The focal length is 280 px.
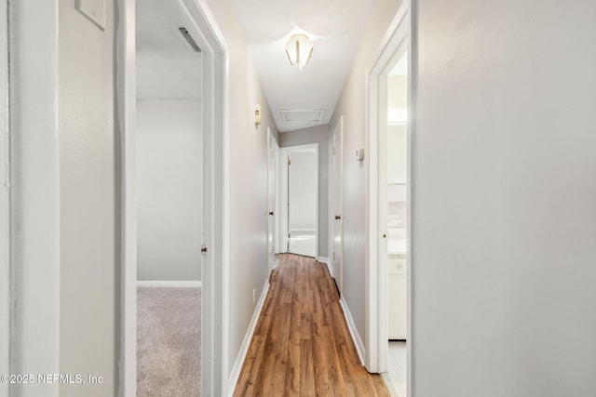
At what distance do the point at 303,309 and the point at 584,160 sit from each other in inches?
115

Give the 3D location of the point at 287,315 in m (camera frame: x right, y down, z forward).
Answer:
(-0.11, 1.21, 2.89)

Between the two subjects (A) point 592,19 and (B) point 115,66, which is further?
(B) point 115,66

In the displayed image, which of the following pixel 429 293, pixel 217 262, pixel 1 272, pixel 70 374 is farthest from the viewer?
pixel 217 262

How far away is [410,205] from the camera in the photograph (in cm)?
118

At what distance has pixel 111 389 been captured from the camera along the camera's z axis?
0.69m

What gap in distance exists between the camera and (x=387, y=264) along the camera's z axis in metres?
2.15

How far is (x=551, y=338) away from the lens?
53cm

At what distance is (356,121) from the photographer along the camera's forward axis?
97.1 inches

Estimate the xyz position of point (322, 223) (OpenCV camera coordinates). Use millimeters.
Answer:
(448, 457, 5094)

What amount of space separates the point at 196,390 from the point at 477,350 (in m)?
1.77

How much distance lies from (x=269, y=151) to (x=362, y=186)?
199cm

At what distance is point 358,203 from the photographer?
7.80 feet

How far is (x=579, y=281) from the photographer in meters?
0.48

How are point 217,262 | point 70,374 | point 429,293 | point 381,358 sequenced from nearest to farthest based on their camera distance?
point 70,374, point 429,293, point 217,262, point 381,358

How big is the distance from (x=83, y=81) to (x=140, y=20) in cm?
185

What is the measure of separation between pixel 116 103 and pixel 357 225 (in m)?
2.05

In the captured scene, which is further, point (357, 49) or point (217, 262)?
point (357, 49)

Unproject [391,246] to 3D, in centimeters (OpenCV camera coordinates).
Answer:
(81, 42, 242)

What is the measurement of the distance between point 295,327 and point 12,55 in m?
2.65

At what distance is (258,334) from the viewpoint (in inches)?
98.7

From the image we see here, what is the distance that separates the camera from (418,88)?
3.66 ft

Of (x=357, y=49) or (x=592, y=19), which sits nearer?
(x=592, y=19)
